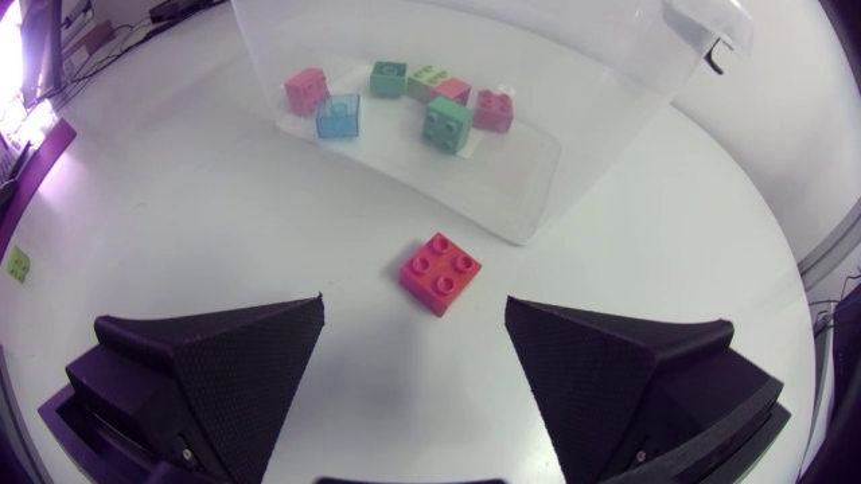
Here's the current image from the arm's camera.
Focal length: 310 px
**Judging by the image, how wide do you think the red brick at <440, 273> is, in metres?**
0.031

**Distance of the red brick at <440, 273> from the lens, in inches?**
6.2

